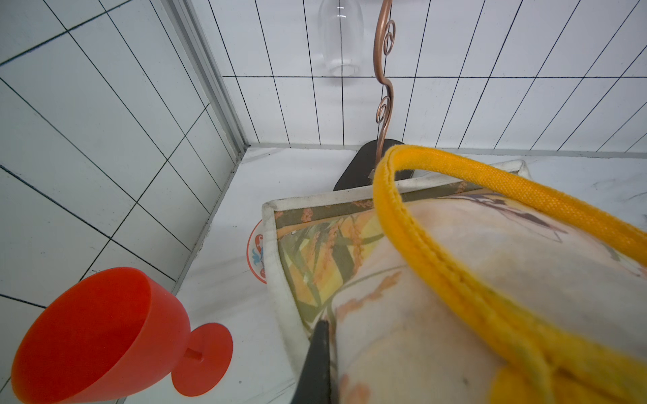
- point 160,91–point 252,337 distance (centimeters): 36.5
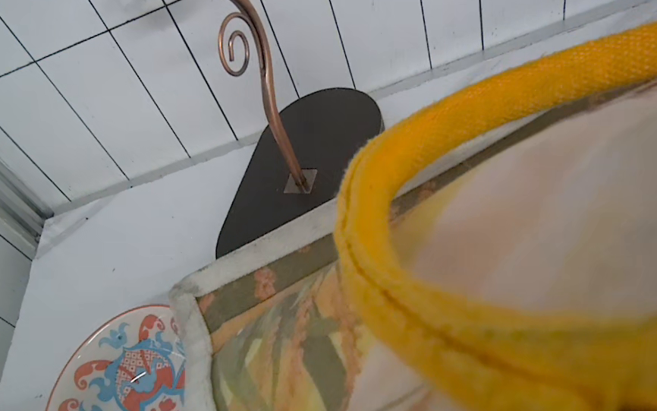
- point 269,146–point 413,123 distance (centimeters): 30.9
